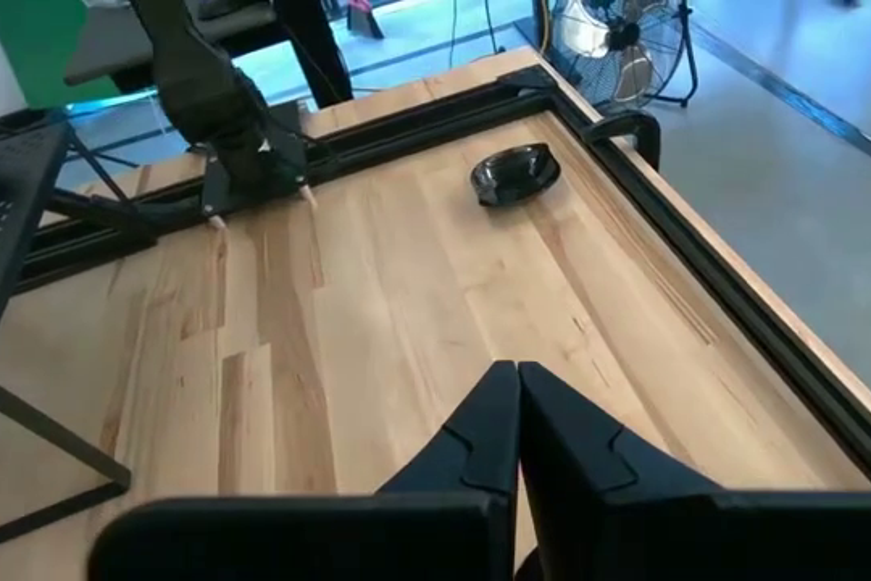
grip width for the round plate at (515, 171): 0.089 meters
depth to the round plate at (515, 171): 0.534 meters
